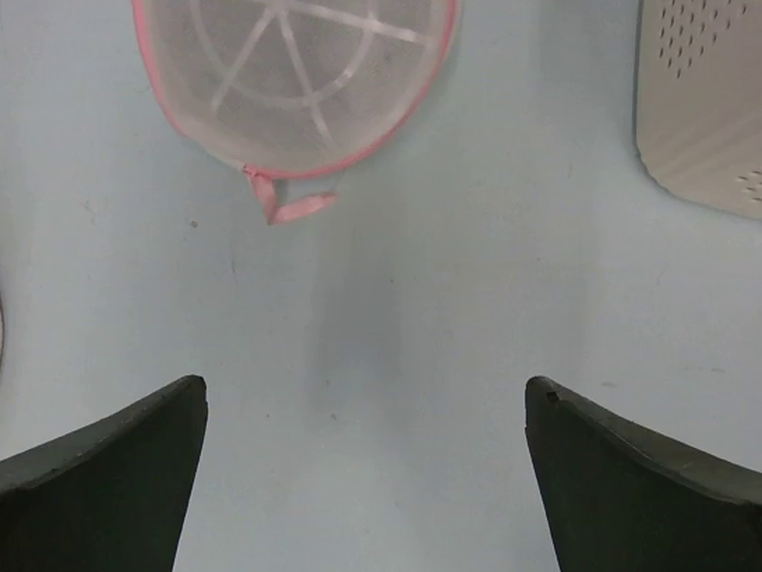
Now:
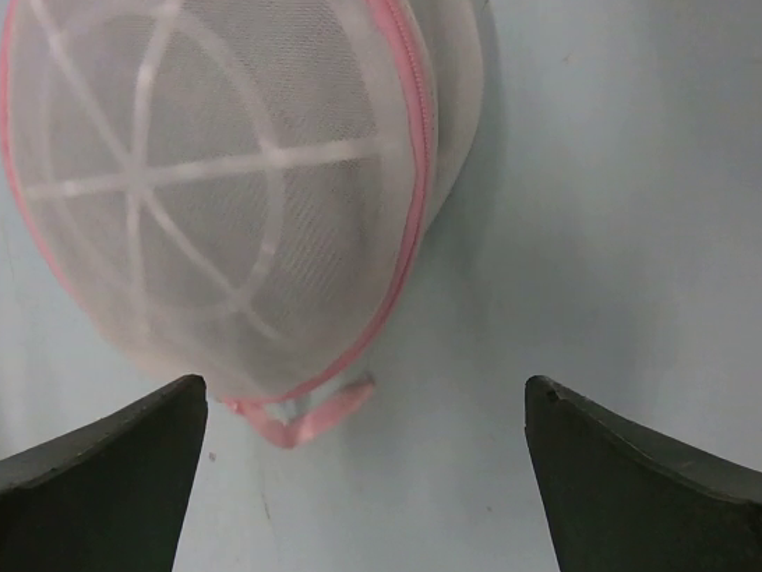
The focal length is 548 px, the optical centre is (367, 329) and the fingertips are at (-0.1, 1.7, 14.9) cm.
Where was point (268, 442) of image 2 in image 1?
[261, 212]
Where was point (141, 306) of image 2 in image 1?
[225, 86]
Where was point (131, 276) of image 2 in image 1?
[232, 64]
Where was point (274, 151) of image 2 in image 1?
[374, 20]
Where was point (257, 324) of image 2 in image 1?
[316, 118]
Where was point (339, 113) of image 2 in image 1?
[414, 14]
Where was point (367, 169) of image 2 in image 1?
[415, 51]
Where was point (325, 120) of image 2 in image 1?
[406, 15]
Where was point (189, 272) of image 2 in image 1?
[283, 73]
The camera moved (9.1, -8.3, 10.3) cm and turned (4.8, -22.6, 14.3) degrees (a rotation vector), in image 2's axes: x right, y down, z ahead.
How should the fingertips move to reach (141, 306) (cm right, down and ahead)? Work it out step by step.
Match in image 1: (225, 86)
Lens distortion: small
Without the rotation = (225, 86) rotated by (-4.8, 22.6, -14.3) degrees = (397, 161)
Parallax in x = 397 - 141 = 256 px
Pixels from centre = 397 - 367 = 30 px
Depth = (focal length * move right - pixels from centre * move ahead) / parallax = (548 * 9.1 - 30 * 10.3) / 256 = (4986.8 - 309) / 256 = 4677.8 / 256 = 18.3 cm
Right of the camera = (x - centre x) * depth / focal length = (141 - 367) * 18.3 / 548 = -7.5 cm
Down from the camera = (y - centre y) * depth / focal length = (306 - 329) * 18.3 / 548 = -0.8 cm
From the fingertips = (right, down, depth) - fingertips = (-7.5, -0.8, 18.3) - (-0.1, 1.7, 14.9) = (-7.4, -2.5, 3.4) cm
Between the fingers? no
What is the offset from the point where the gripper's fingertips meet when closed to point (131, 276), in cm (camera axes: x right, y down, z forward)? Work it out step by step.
Match in image 1: (232, 64)
Lens distortion: small
Without the rotation = (232, 64) rotated by (-4.8, 22.6, -14.3) degrees = (398, 139)
Parallax in x = 398 - 131 = 267 px
Pixels from centre = 398 - 367 = 31 px
Depth = (focal length * move right - pixels from centre * move ahead) / parallax = (548 * 9.1 - 31 * 10.3) / 267 = (4986.8 - 319.3) / 267 = 4667.5 / 267 = 17.5 cm
Right of the camera = (x - centre x) * depth / focal length = (131 - 367) * 17.5 / 548 = -7.5 cm
Down from the camera = (y - centre y) * depth / focal length = (276 - 329) * 17.5 / 548 = -1.7 cm
From the fingertips = (right, down, depth) - fingertips = (-7.5, -1.7, 17.5) - (-0.1, 1.7, 14.9) = (-7.4, -3.4, 2.6) cm
Between the fingers? no
